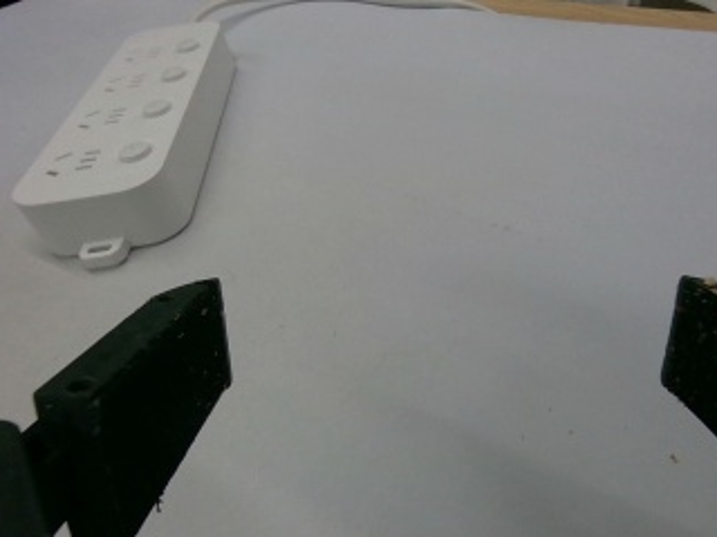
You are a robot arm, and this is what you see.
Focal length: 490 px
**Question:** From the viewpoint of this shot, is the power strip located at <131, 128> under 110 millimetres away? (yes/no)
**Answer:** No.

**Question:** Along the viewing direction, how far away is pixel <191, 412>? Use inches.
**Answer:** 3.3 inches.

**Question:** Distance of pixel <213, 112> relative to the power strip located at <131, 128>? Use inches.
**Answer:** 2.4 inches.

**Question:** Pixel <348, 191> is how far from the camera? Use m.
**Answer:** 0.242 metres.

